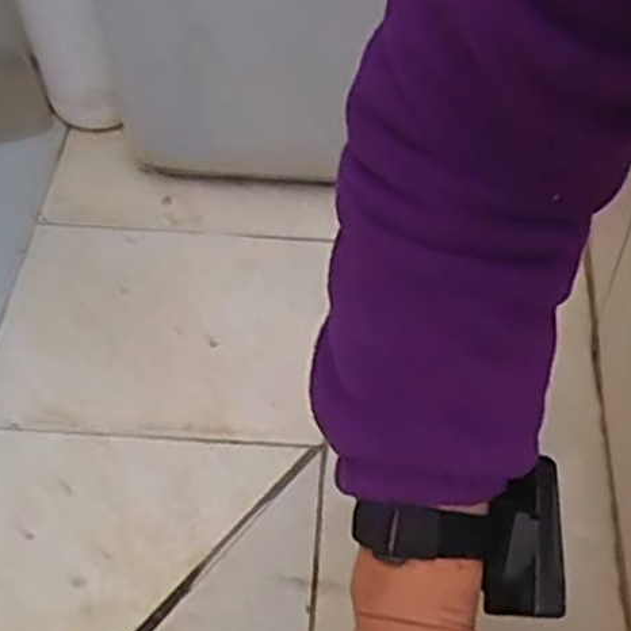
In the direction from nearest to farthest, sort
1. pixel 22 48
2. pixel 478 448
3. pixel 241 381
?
pixel 478 448 → pixel 241 381 → pixel 22 48

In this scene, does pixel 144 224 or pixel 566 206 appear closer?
pixel 566 206

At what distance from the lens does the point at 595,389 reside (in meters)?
0.620

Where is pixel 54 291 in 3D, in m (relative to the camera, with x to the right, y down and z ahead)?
(-0.203, -0.018, 0.713)

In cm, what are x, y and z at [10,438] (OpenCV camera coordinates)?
(-21.3, 8.6, 63.8)

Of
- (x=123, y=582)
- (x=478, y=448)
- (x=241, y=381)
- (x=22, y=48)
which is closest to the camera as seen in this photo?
(x=478, y=448)

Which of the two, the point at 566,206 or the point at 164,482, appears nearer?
the point at 566,206

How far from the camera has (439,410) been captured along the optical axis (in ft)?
1.138

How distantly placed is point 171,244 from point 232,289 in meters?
0.066

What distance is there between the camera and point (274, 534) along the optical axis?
0.591 metres

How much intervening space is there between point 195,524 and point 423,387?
0.996ft

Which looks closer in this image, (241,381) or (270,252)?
(241,381)

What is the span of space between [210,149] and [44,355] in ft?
0.683

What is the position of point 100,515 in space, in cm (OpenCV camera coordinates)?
(-14.4, 13.5, 60.8)

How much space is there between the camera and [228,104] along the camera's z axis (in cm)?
68.7

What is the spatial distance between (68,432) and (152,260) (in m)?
0.163

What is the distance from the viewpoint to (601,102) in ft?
0.962

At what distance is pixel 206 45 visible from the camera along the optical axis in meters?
0.629

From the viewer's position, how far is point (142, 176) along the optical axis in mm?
787

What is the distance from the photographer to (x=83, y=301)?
0.709 metres

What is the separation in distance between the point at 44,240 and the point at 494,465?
50.8 centimetres

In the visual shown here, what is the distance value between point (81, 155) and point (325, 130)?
8.88 inches

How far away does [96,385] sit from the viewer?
2.165 feet
